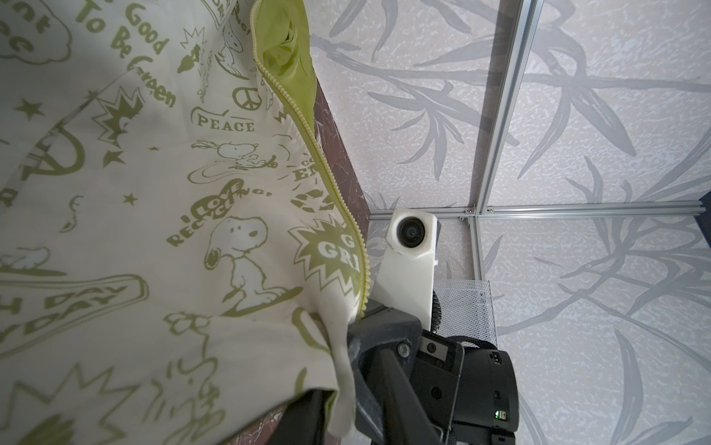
Which is nearer to us in this shot, pixel (179,79) or pixel (136,42)? pixel (136,42)
Which is nearer to us in this shot, pixel (575,318) or pixel (485,50)? pixel (485,50)
distance camera pixel (580,67)
In centimetres, please. Roughly is fine. Digits only. 48
distance from camera to pixel (633,37) in centimetres? Roughly is fine. Digits only. 43
Let me know whether pixel (324,62) is farther from the camera than 80 cm. True or false? false
